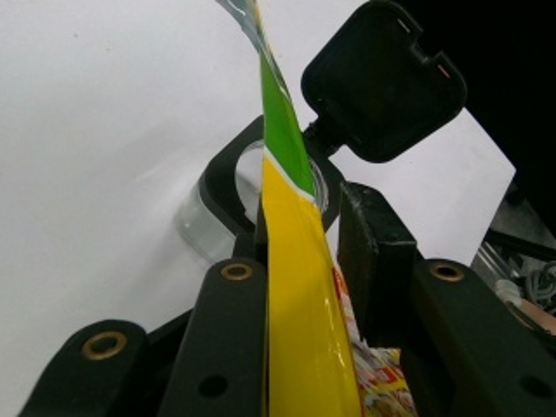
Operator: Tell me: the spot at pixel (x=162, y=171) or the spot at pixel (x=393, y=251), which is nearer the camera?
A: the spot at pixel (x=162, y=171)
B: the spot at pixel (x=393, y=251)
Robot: B
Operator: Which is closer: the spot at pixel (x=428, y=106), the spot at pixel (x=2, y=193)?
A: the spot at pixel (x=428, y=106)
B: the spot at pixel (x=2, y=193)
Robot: A
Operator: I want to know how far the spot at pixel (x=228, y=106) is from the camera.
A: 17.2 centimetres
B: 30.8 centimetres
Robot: B
